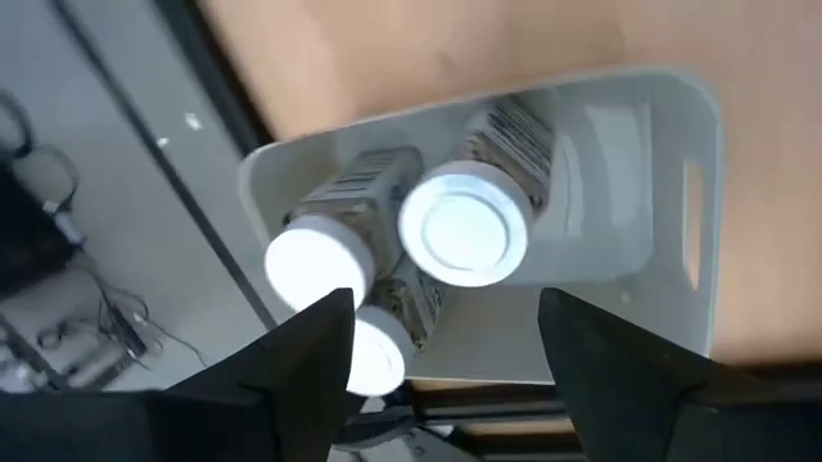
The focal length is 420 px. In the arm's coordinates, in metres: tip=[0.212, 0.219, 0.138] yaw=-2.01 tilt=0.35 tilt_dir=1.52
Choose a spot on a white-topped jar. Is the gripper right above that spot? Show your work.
White-topped jar: pixel (475, 204)
Spot straight below the gripper: (481, 239)
Offset right in the image ≈ -0.003 m
Offset up in the image ≈ 0.012 m
Image right, in the arm's axes = (cos(yaw), sin(yaw)) = (cos(-2.01), sin(-2.01)) = (-0.425, -0.905)
Image up, in the arm's axes = (-sin(yaw), cos(yaw)) = (0.905, -0.425)
Move = offset right × image right + offset up × image up = -0.003 × (-0.425, -0.905) + 0.012 × (0.905, -0.425) = (0.012, -0.002) m
New position = tip + move = (0.212, 0.219) + (0.012, -0.002) = (0.224, 0.217) m
Distance to move = √(0.012² + (-0.002)²) = 0.012 m
Lined up (within 0.02 m)? 0.012 < 0.02, so yes
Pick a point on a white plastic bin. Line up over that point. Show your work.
White plastic bin: pixel (635, 121)
Spot straight below the gripper: (481, 239)
Offset right in the image ≈ 0.056 m
Offset up in the image ≈ 0.023 m
Image right, in the arm's axes = (cos(yaw), sin(yaw)) = (cos(-2.01), sin(-2.01)) = (-0.425, -0.905)
Image up, in the arm's axes = (-sin(yaw), cos(yaw)) = (0.905, -0.425)
Move = offset right × image right + offset up × image up = 0.056 × (-0.425, -0.905) + 0.023 × (0.905, -0.425) = (-0.003, -0.060) m
New position = tip + move = (0.212, 0.219) + (-0.003, -0.060) = (0.209, 0.159) m
Distance to move = √((-0.003)² + (-0.060)²) = 0.060 m
Lined up before moving (within 0.02 m)? 0.060 ≥ 0.02, so no
